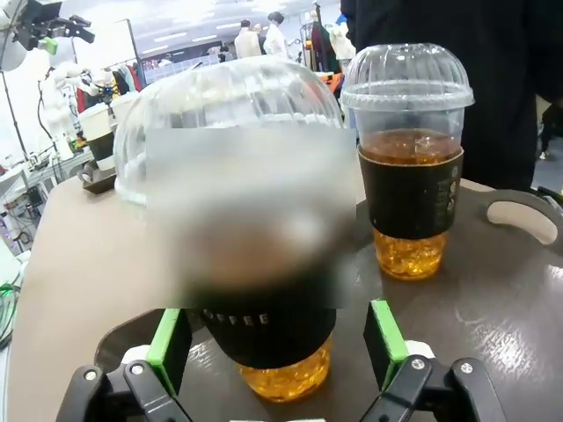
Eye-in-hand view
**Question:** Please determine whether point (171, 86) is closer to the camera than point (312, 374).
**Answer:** yes

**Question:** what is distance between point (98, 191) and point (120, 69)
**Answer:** about 3874 millimeters

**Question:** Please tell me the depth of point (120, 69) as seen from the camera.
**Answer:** about 3491 millimeters

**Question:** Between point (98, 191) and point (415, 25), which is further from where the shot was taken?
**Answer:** point (98, 191)

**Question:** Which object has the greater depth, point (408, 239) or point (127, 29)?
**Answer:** point (127, 29)

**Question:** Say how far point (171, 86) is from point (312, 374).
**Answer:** about 157 millimeters

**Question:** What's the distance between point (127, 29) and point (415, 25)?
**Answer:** about 4962 millimeters

